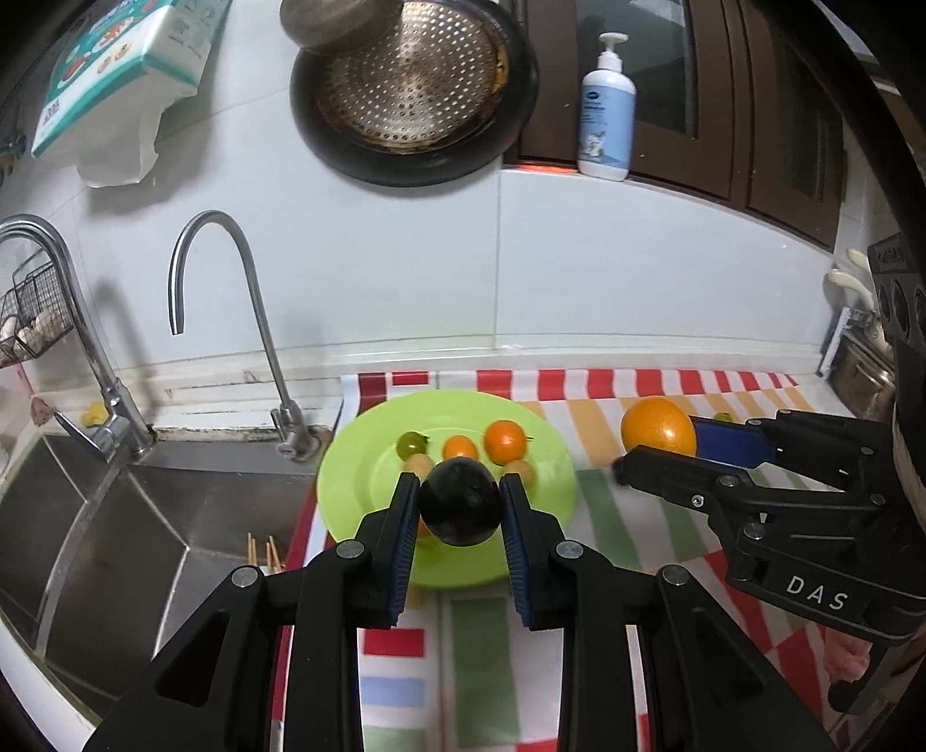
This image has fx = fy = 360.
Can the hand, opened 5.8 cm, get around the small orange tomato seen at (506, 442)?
Yes.
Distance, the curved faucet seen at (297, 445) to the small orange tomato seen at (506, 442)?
Approximately 20.1 cm.
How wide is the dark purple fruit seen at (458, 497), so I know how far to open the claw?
Approximately 2.6 cm.
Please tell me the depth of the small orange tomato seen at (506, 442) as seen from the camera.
Approximately 29.7 cm.
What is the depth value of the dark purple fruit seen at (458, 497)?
Approximately 10.6 cm.
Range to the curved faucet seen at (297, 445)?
Approximately 32.2 cm.
